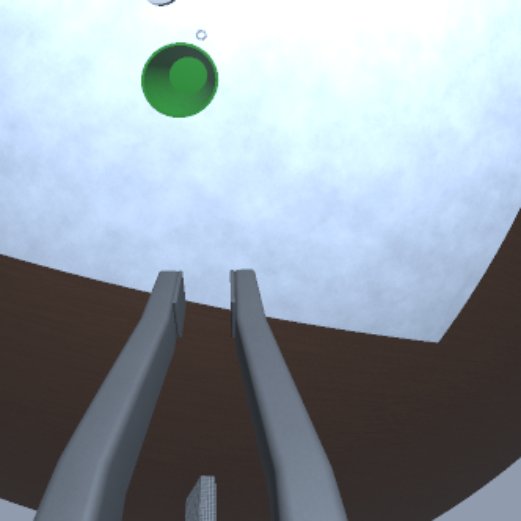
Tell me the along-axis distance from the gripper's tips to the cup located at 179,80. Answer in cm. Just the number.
35.7
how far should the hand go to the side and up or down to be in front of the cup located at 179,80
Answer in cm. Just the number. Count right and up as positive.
(-5.3, +6.2)
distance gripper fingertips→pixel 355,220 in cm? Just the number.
44.6
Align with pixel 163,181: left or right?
left
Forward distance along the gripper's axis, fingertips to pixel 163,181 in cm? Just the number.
36.2
